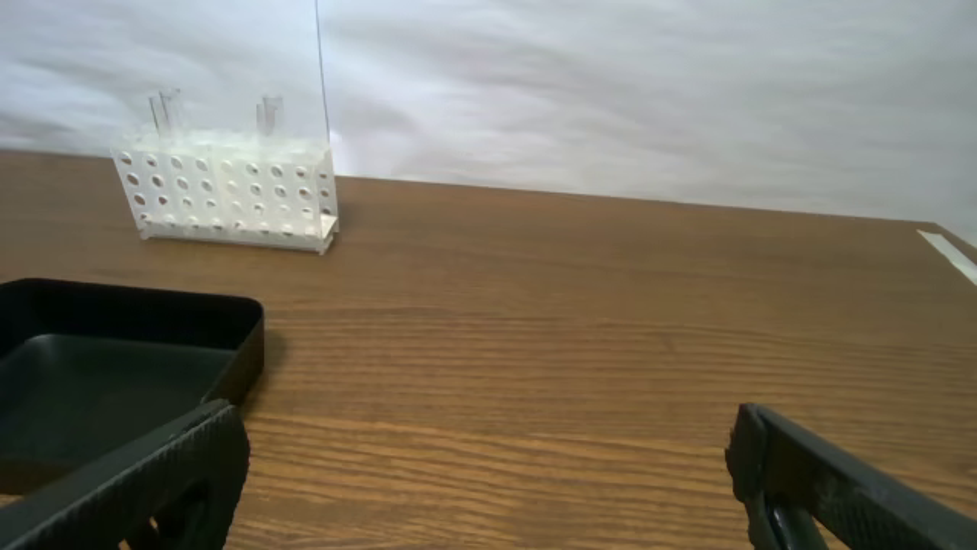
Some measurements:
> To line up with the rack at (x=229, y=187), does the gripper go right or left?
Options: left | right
left
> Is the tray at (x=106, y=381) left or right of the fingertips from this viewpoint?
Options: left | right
left
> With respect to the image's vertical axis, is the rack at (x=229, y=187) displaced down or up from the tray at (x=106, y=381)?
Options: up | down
up
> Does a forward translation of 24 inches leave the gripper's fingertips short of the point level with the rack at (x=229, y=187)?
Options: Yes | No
No
